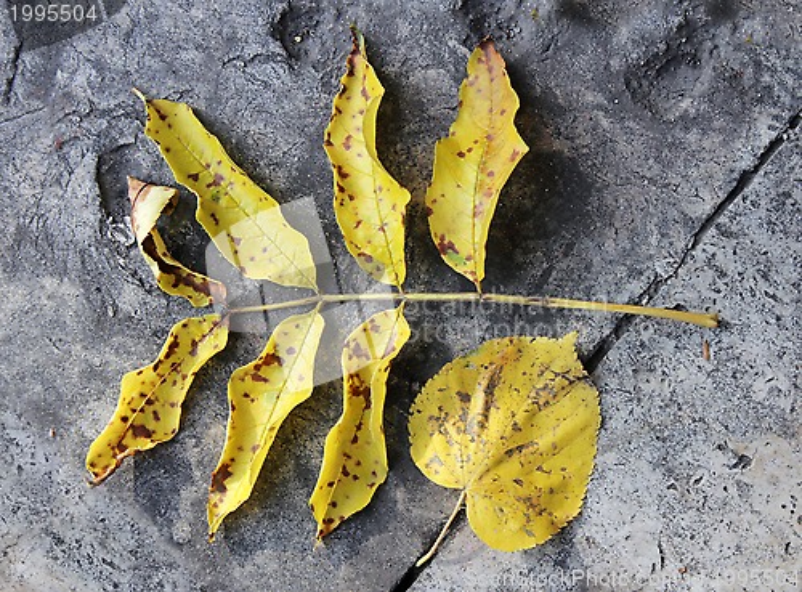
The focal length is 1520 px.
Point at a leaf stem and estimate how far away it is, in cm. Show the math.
Pixel: (494, 297)
Opposite edges: (230, 312), (716, 316)
Span in pixels = √((716 − 230)² + (316 − 312)²) = 486 px
Actual span ≈ 15.8 cm
Distance = focal length × actual span ÷ span in pixels = 1520 × 15.8 ÷ 486 = 49.4 cm
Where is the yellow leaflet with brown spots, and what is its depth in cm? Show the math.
Pixel: (366, 174)
Opposite edges: (353, 29), (385, 283)
Span in pixels = √((385 − 353)² + (283 − 29)²) = 256 px
Actual span ≈ 8.2 cm
Distance = focal length × actual span ÷ span in pixels = 1520 × 8.2 ÷ 256 = 48.7 cm
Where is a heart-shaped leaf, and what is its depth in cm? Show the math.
Pixel: (510, 437)
Opposite edges: (506, 337), (517, 549)
Span in pixels = √((517 − 506)² + (549 − 337)²) = 212 px
Actual span ≈ 6.9 cm
Distance = focal length × actual span ÷ span in pixels = 1520 × 6.9 ÷ 212 = 49.5 cm
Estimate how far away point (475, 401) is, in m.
0.499
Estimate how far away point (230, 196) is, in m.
0.500
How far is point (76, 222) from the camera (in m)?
0.526
